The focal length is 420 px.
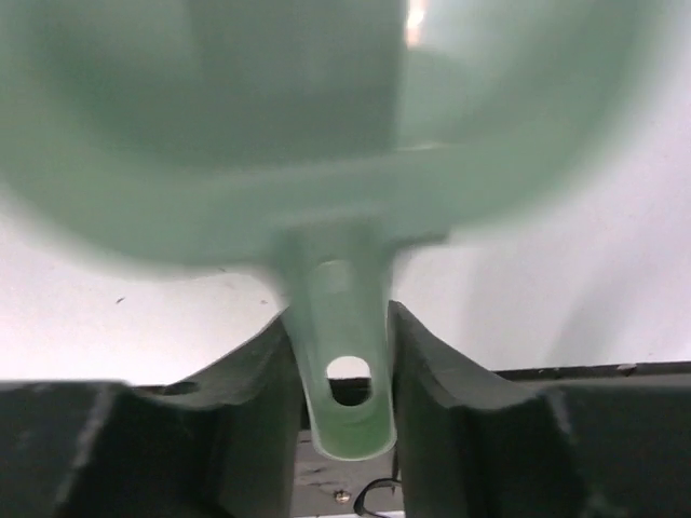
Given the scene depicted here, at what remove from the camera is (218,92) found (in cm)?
10.4

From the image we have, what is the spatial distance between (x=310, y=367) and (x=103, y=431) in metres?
0.10

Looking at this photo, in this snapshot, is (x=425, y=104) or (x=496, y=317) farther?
(x=496, y=317)

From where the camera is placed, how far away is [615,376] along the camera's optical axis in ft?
0.68

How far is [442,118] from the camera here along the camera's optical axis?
11.2 centimetres

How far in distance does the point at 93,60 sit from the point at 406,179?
0.08 meters

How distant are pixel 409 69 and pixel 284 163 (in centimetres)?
4.1

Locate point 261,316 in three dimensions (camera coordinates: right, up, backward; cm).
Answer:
(-3.4, -2.1, -16.1)

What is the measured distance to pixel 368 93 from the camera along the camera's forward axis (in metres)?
0.11

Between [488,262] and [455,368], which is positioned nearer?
[455,368]

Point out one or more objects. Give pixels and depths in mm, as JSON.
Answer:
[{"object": "green dustpan", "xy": [325, 130], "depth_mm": 112}]

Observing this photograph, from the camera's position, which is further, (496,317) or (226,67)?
(496,317)

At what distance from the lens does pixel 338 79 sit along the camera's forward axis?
0.340 feet

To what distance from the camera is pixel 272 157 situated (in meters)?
0.12

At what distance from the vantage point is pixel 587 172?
0.13m

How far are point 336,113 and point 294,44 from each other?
19 mm

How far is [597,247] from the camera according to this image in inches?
5.80

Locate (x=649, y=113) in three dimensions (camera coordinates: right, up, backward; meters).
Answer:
(0.082, 0.041, -0.115)
